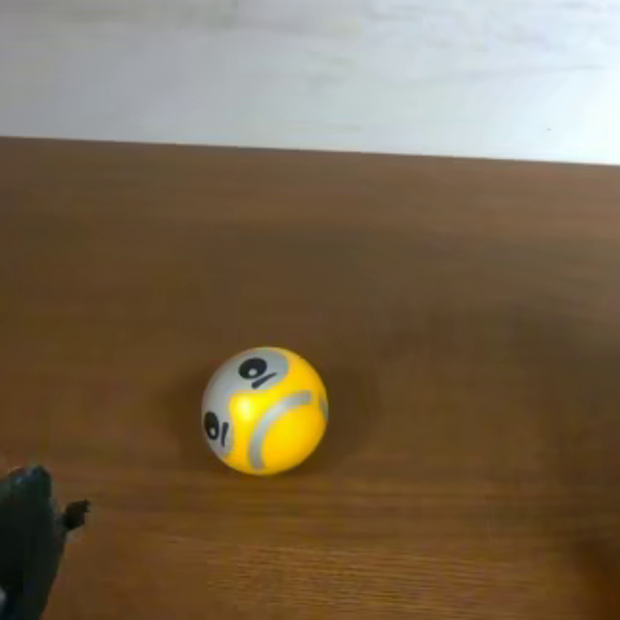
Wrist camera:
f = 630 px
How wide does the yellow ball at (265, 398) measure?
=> Around 5.7 centimetres across.
